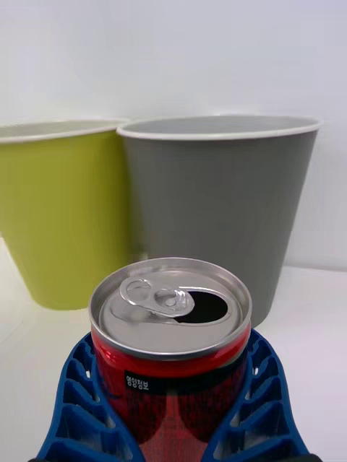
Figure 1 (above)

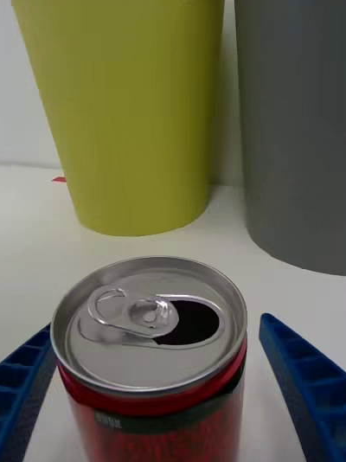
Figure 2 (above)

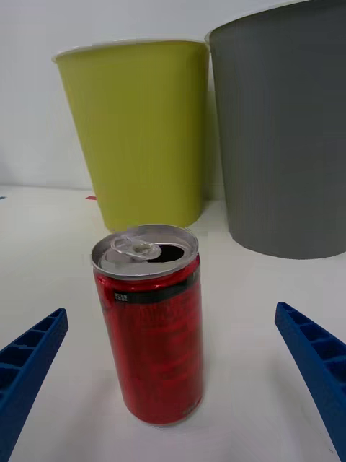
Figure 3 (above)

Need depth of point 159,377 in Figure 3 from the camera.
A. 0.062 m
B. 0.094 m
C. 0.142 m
C
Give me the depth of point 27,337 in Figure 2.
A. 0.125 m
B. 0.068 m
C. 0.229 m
C
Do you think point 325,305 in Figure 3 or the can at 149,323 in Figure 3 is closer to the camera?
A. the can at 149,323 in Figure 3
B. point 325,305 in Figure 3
A
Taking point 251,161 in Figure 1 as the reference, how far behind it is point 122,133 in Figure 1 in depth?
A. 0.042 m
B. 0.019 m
A
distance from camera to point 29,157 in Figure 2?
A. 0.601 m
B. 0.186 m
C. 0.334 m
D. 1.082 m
A
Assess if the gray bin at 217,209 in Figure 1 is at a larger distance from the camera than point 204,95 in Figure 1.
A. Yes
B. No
B
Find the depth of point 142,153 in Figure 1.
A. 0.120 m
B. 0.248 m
B
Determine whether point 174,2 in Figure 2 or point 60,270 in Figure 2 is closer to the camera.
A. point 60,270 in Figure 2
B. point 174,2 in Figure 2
B
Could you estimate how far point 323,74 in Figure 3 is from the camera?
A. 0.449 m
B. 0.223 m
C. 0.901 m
B
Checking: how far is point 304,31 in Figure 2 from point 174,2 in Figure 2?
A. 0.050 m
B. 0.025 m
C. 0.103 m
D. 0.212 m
C
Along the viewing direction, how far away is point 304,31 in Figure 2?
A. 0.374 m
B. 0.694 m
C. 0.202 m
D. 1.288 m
C
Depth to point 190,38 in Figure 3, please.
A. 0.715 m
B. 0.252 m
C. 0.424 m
C
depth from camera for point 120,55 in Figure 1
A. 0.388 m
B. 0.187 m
A
